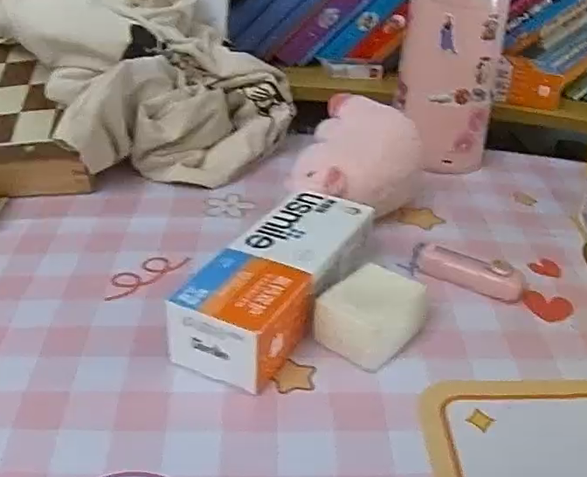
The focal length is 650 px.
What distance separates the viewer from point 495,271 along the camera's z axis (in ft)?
1.276

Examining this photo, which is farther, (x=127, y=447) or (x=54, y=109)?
(x=54, y=109)

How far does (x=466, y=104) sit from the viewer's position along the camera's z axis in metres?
0.521

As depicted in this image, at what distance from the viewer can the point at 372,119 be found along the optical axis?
1.472 feet

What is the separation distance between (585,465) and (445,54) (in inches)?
13.52

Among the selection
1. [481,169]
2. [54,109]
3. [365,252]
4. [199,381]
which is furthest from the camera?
[481,169]

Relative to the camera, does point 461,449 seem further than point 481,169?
No

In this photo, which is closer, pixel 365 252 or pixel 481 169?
pixel 365 252

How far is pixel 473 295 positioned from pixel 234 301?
163 millimetres

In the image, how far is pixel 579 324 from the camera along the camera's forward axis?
0.375 m

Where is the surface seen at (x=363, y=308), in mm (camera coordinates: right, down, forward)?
(36, 36, 330)

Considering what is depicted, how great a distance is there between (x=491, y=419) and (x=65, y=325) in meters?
0.237

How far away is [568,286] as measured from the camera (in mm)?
411

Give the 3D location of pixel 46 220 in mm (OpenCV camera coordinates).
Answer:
(-181, -19, 457)

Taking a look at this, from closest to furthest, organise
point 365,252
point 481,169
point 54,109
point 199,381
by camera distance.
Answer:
point 199,381
point 365,252
point 54,109
point 481,169

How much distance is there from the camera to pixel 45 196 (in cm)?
48.8

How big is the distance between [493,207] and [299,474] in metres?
0.309

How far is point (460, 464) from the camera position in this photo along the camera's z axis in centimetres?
27.5

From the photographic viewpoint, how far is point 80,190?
0.489m

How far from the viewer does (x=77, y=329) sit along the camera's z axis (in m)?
0.351

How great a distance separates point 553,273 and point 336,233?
0.534 feet

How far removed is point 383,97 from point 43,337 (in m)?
0.394

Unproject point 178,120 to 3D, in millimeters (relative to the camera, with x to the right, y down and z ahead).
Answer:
(-89, -92, 497)
